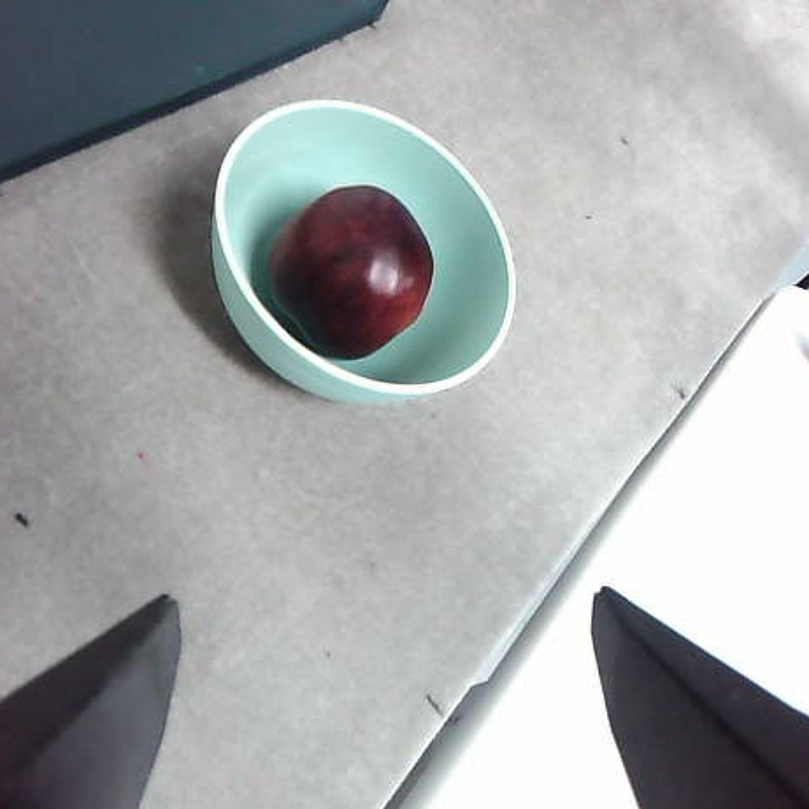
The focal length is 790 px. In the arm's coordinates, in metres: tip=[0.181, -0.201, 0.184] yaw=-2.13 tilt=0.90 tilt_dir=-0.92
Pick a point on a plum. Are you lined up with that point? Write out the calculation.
Plum: at (353, 271)
Going straight down, the gripper lands at: (190, 726)
Gap right in the image ~ 0.030 m
Gap up in the image ~ 0.146 m
Image right, in the arm's axes = (cos(yaw), sin(yaw)) = (cos(-2.13), sin(-2.13)) = (-0.531, -0.848)
Image up, in the arm's axes = (-sin(yaw), cos(yaw)) = (0.848, -0.531)
Move = gap right * image right + gap up * image up = 0.030 * (-0.531, -0.848) + 0.146 * (0.848, -0.531) = (0.108, -0.103) m
Target = tip + move = (0.181, -0.201) + (0.108, -0.103) = (0.289, -0.304) m
Distance to move = sqrt(0.108**2 + (-0.103)**2) = 0.149 m
Lined up (within 0.02 m)? 0.149 >= 0.02, so no
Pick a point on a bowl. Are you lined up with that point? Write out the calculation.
Bowl: at (467, 351)
Going straight down, the gripper lands at: (190, 726)
Gap right in the image ~ 0.083 m
Gap up in the image ~ 0.133 m
Image right, in the arm's axes = (cos(yaw), sin(yaw)) = (cos(-2.13), sin(-2.13)) = (-0.531, -0.848)
Image up, in the arm's axes = (-sin(yaw), cos(yaw)) = (0.848, -0.531)
Move = gap right * image right + gap up * image up = 0.083 * (-0.531, -0.848) + 0.133 * (0.848, -0.531) = (0.069, -0.141) m
Target = tip + move = (0.181, -0.201) + (0.069, -0.141) = (0.250, -0.342) m
Distance to move = sqrt(0.069**2 + (-0.141)**2) = 0.157 m
Lined up (within 0.02 m)? 0.157 >= 0.02, so no
